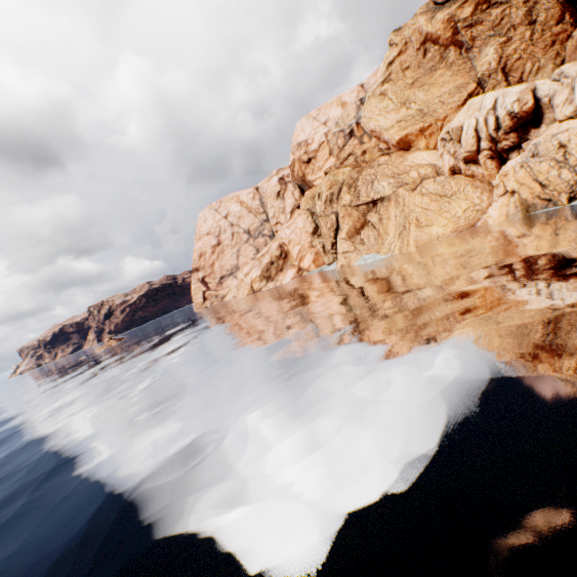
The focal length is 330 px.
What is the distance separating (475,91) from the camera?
40986 mm

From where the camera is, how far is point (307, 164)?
71631 millimetres

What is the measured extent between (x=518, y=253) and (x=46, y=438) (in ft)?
116

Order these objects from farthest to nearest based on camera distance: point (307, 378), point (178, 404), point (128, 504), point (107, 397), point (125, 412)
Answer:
point (107, 397) > point (125, 412) > point (178, 404) > point (307, 378) > point (128, 504)

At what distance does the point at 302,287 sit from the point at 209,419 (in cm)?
3325

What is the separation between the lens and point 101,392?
3274 cm

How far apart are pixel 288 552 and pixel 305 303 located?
89.8 feet

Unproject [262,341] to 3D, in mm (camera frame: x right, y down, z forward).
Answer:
(-2039, 4238, 25891)

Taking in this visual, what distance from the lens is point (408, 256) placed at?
36718 mm

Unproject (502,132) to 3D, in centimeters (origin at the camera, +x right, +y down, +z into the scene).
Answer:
(2382, -1730, 3668)

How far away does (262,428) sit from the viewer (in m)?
12.7

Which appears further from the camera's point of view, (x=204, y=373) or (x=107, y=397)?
(x=107, y=397)

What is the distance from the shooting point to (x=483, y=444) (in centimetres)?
774

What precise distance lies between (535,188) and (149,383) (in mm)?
39647

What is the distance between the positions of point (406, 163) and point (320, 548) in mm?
51523

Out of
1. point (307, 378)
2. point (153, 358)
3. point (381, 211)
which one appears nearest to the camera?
point (307, 378)

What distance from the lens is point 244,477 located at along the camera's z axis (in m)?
10.2

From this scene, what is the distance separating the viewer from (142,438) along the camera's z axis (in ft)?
54.3

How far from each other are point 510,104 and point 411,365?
37.3 metres

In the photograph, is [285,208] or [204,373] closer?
[204,373]

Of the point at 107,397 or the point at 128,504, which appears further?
the point at 107,397

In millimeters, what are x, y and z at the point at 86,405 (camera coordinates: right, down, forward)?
(-18262, 10585, 29537)

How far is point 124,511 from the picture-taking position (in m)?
10.9
